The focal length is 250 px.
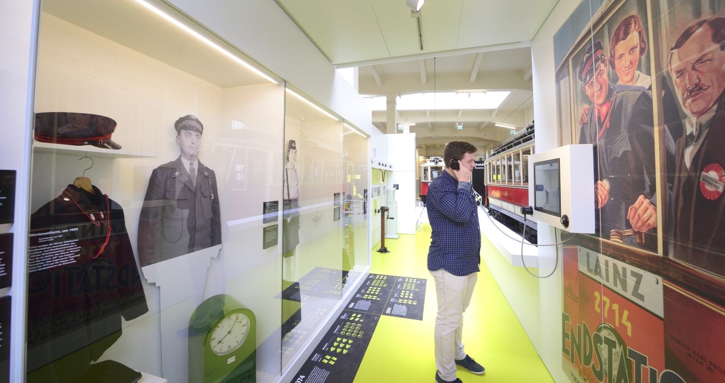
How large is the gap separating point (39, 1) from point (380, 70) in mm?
7667

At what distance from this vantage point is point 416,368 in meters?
2.34

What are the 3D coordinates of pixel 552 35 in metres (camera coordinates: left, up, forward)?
(-1.61, 1.32, 2.13)

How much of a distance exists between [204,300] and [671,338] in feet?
8.08

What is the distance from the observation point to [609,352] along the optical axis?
147 cm

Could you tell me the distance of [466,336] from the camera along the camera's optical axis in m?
2.84

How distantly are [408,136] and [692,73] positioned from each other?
6.98 m

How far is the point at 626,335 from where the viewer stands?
1341mm

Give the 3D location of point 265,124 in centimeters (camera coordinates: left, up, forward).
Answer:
(79, 54, 205)

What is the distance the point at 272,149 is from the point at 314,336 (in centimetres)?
193

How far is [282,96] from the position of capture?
2.19 meters

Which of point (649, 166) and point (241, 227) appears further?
point (241, 227)

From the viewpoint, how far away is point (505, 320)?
123 inches

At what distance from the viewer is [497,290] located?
13.0 ft

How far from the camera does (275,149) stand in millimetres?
2139

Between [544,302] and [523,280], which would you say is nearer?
[544,302]

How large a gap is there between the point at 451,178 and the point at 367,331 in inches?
79.5

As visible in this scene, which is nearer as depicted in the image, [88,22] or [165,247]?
[88,22]

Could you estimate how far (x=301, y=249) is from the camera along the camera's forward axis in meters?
2.62

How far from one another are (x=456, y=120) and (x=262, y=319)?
35.9ft

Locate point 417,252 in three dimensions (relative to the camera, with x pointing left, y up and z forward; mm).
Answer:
(-1325, -1465, 6074)

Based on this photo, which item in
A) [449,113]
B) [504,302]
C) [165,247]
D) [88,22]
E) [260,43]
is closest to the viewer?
[88,22]

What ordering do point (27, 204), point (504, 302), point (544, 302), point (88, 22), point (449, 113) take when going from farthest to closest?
point (449, 113)
point (504, 302)
point (544, 302)
point (88, 22)
point (27, 204)
